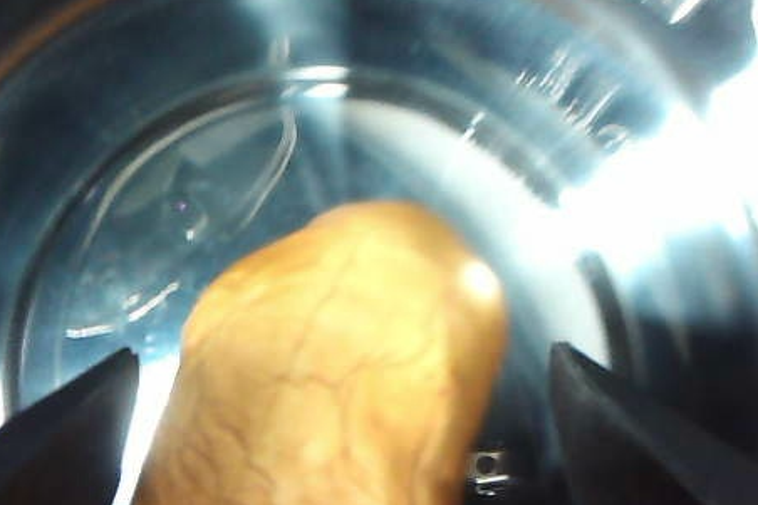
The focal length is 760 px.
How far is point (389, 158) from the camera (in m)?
0.174
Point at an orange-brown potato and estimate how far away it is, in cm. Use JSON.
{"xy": [342, 349], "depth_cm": 10.0}
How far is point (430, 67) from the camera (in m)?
0.167
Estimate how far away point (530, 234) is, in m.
0.167
